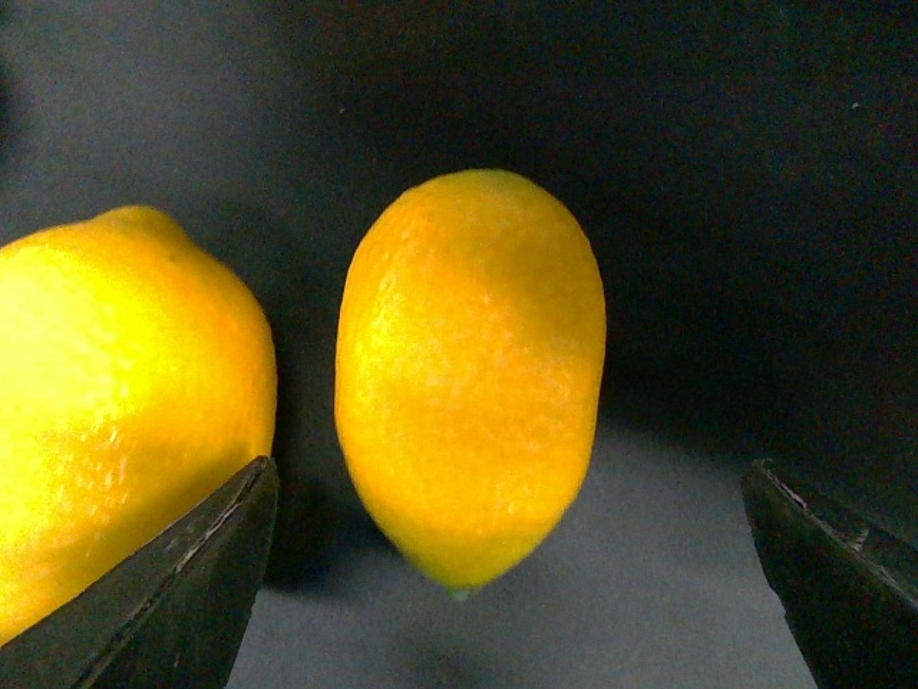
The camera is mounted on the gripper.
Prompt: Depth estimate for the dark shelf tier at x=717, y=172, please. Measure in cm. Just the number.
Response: 14.5

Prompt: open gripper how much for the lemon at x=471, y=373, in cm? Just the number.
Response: 4.8

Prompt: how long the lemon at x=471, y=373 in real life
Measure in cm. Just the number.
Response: 7.8

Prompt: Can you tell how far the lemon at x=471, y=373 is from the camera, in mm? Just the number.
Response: 94

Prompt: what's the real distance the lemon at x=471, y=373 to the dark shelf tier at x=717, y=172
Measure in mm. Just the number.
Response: 96

